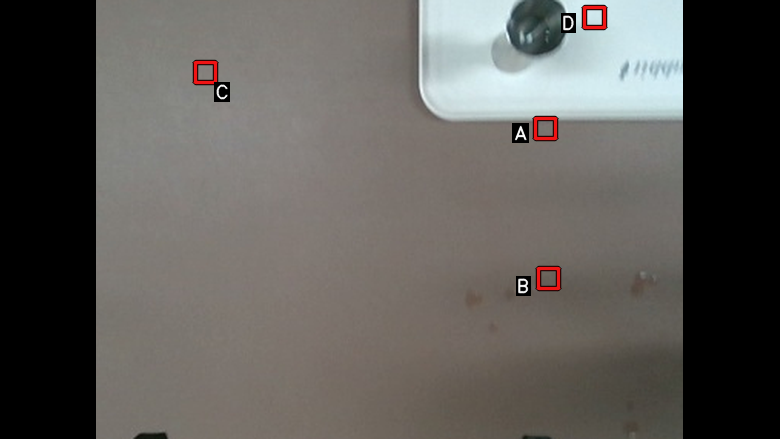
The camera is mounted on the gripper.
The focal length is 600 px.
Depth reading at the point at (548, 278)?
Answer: 598 mm
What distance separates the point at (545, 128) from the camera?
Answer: 582 mm
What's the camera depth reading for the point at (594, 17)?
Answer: 568 mm
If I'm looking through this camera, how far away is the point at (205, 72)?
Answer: 581 mm
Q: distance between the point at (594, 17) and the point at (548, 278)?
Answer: 253 mm
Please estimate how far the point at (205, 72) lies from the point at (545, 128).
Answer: 333 mm
